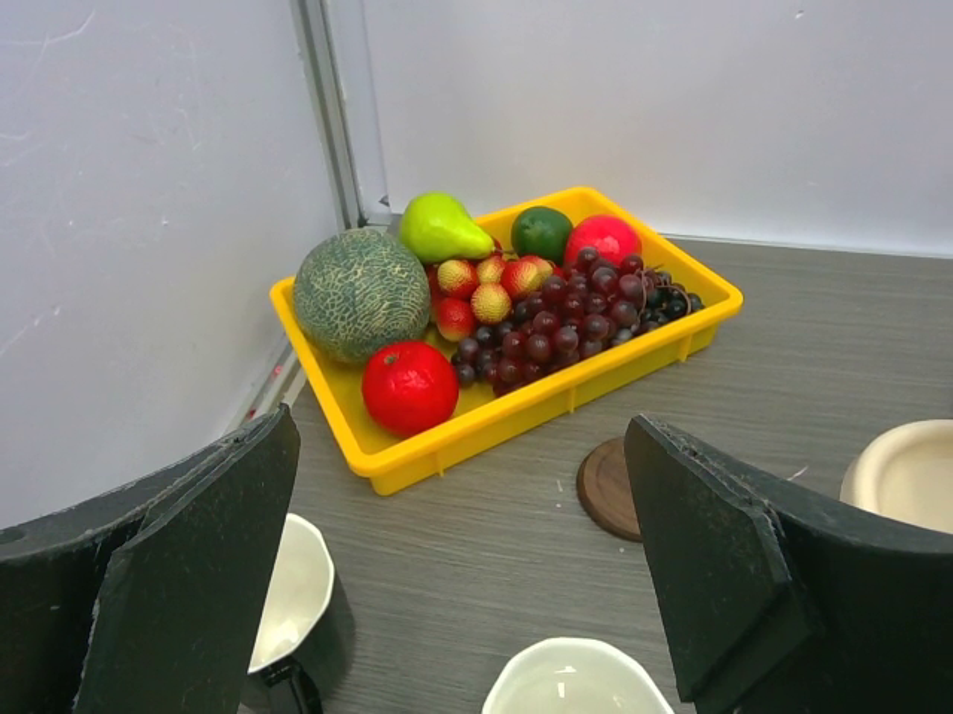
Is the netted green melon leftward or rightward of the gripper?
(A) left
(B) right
A

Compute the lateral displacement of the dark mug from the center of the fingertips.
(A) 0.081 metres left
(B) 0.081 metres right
A

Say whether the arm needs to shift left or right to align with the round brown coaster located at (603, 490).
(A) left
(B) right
B

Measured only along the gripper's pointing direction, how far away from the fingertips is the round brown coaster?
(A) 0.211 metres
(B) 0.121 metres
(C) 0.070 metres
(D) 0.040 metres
B

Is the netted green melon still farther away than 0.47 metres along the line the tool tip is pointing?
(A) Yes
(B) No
B

